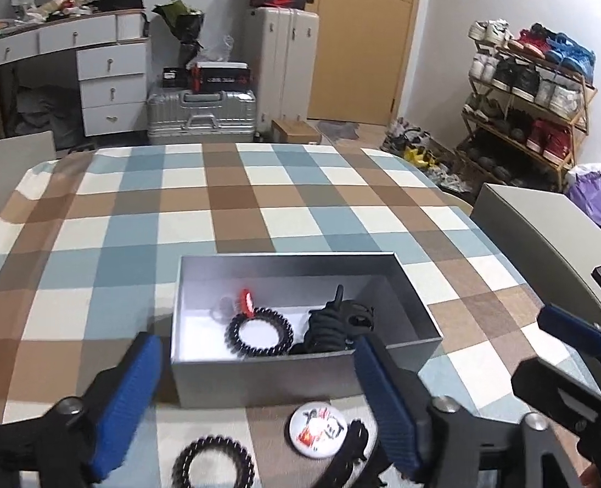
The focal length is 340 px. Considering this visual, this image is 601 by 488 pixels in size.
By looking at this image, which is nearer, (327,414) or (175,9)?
(327,414)

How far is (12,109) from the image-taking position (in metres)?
1.241

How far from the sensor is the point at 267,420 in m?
0.214

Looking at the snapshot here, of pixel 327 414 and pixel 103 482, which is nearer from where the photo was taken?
pixel 103 482

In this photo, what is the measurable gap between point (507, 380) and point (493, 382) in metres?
0.020

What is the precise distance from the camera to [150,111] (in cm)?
125.2

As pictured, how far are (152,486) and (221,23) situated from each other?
6.990 ft

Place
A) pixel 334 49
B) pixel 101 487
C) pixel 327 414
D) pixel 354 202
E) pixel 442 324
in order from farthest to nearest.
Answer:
pixel 334 49 → pixel 354 202 → pixel 442 324 → pixel 327 414 → pixel 101 487

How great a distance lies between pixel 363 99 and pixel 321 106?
13.07 inches

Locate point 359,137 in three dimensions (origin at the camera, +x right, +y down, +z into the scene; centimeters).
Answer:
(39.5, -68.4, 210.0)

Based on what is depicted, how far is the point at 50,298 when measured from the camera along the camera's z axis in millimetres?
253

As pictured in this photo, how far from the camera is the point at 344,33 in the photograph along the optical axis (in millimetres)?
1929

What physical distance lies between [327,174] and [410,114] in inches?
85.15

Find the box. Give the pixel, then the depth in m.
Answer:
(416, 318), 0.249 m

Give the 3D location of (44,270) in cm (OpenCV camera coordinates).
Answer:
(-26.4, 2.6, 27.7)

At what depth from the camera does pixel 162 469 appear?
0.551 feet

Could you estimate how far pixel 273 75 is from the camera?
4.914 feet

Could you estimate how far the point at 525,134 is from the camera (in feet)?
4.048

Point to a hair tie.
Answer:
(214, 470)
